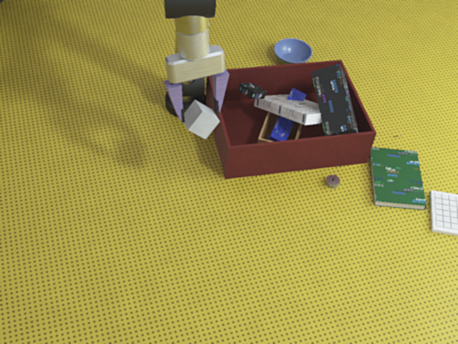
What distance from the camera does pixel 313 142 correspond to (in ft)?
5.50

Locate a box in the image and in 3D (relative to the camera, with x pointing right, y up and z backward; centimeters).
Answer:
(252, 91), at (6.4, 22.0, -177.0)

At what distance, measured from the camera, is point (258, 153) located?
1.67 meters

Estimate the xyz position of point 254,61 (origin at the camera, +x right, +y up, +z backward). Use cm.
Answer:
(8.0, 35.0, -204.5)

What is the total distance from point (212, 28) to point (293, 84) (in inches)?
15.64

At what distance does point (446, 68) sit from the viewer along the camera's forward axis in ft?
6.85

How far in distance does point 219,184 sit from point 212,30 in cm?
65.6

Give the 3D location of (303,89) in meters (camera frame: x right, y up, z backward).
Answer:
(0.222, 0.246, -1.942)

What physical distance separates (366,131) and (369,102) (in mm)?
237

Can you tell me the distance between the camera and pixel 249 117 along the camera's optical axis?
6.154ft

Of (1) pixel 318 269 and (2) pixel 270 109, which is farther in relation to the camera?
(2) pixel 270 109

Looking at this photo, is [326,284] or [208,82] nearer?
[326,284]

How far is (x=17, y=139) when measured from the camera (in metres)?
1.76

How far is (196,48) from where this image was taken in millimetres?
1329

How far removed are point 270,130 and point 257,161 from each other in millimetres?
181

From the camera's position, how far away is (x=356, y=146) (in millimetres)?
1728

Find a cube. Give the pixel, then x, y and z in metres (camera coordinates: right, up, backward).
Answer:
(200, 119), at (-0.063, 0.117, -1.444)

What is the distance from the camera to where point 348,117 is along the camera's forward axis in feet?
5.53

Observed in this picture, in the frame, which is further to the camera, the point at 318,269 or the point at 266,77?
the point at 266,77
